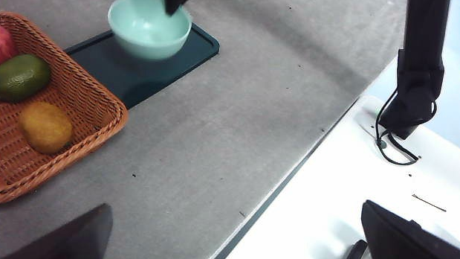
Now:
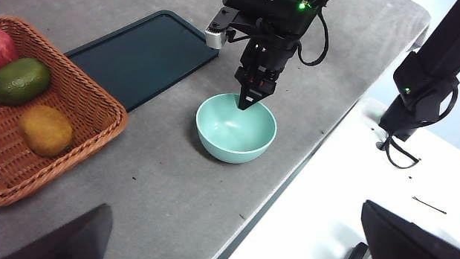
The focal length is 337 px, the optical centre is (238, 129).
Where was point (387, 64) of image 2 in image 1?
[388, 62]
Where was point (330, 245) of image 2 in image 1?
[329, 243]
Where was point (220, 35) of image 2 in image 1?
moved
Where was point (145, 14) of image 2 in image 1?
hidden
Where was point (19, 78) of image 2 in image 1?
[19, 75]
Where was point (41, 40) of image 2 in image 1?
[40, 36]
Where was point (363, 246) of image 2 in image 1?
[363, 244]
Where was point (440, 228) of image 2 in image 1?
[439, 226]
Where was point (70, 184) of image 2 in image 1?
[70, 181]
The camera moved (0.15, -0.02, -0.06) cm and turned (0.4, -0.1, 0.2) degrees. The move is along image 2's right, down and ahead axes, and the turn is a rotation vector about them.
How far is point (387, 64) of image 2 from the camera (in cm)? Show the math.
Same point in image 1: (388, 62)
Lens distortion: small
Without the rotation = (388, 62) rotated by (-0.4, 0.1, -0.2) degrees = (388, 64)
Disparity in x = 388 - 387 = 1 px, too small to triangulate
Depth by eye ≈ 75.3 cm
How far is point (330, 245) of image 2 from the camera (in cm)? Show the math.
Same point in image 1: (329, 243)
Lens distortion: small
Without the rotation = (329, 243) rotated by (-0.4, 0.1, -0.2) degrees = (330, 245)
Disparity in x = 330 - 330 = 0 px, too small to triangulate
Depth by eye ≈ 46.8 cm
